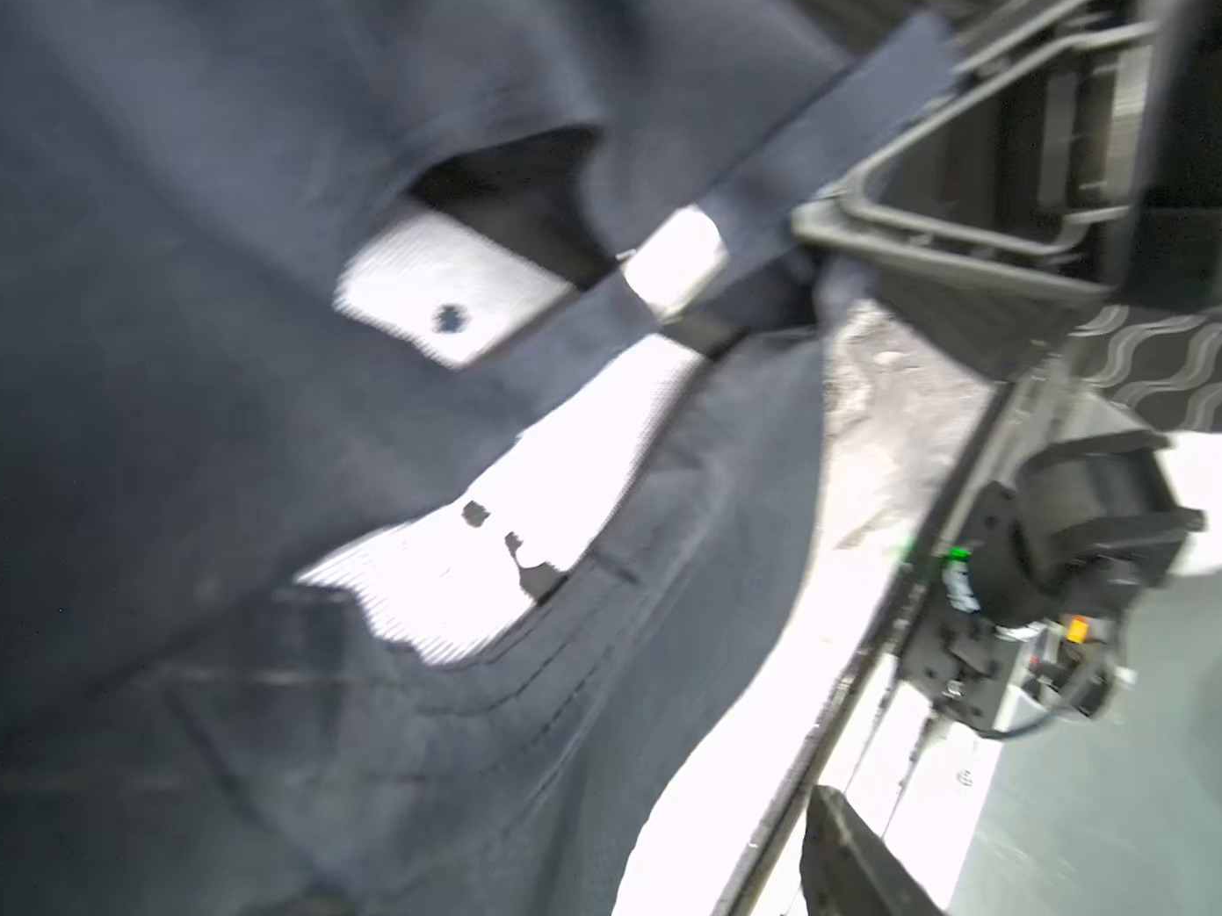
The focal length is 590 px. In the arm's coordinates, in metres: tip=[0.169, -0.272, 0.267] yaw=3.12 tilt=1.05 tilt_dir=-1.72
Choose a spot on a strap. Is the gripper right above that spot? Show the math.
Strap: pixel (812, 144)
Where the gripper would land: (535, 868)
Gap right in the image ≈ 0.033 m
Gap up in the image ≈ 0.127 m
Image right, in the arm's axes = (cos(yaw), sin(yaw)) = (cos(3.12), sin(3.12)) = (-1.000, 0.022)
Image up, in the arm's axes = (-sin(yaw), cos(yaw)) = (-0.022, -1.000)
Move = gap right · image right + gap up · image up = 0.033 · (-1.000, 0.022) + 0.127 · (-0.022, -1.000) = (-0.036, -0.126) m
Target = tip + move = (0.169, -0.272) + (-0.036, -0.126) = (0.133, -0.398) m
Distance to move = √((-0.036)² + (-0.126)²) = 0.131 m
Lined up (within 0.02 m)? 0.131 ≥ 0.02, so no
